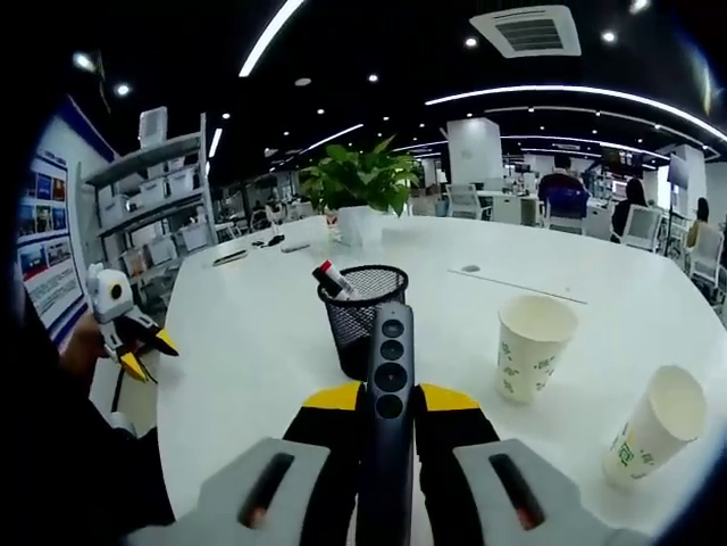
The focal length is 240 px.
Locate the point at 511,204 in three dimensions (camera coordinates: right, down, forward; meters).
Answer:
(1.570, -0.911, 2.538)

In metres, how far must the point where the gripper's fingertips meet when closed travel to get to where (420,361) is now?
0.14

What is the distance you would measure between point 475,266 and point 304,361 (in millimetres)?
399

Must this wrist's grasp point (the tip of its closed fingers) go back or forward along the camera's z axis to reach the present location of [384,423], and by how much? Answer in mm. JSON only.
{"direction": "back", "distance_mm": 32}

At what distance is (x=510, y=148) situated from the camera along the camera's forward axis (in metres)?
4.79

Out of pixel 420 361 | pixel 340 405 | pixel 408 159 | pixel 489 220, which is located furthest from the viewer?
pixel 489 220

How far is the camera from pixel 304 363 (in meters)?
0.27

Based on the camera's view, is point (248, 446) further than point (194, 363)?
No

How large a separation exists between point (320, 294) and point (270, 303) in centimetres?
27.2

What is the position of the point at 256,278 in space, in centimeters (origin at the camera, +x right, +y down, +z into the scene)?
(-34.9, -0.1, 59.2)

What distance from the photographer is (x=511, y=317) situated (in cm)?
18.2

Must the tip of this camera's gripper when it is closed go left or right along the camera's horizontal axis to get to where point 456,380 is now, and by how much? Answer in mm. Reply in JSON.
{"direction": "right", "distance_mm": 63}

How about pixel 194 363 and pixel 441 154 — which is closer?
pixel 194 363

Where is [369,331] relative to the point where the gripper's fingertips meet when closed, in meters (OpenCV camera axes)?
(-0.024, -0.008, 0.083)

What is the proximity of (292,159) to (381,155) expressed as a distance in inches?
219.47

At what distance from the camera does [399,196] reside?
2.324 feet

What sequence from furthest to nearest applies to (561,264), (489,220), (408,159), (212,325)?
(489,220)
(408,159)
(561,264)
(212,325)

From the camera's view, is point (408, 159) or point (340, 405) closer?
point (340, 405)

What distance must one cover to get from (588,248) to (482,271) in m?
0.45

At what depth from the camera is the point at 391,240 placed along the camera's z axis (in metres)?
0.79

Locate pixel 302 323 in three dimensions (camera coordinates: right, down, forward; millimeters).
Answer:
(-127, 71, 358)

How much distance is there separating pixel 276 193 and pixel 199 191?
150.35 inches

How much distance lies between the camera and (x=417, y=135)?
4924 millimetres

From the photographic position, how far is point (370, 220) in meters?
0.73

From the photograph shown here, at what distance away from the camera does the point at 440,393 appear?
0.10 m

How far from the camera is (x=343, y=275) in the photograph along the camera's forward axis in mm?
266

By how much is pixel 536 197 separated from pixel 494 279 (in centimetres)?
298.8
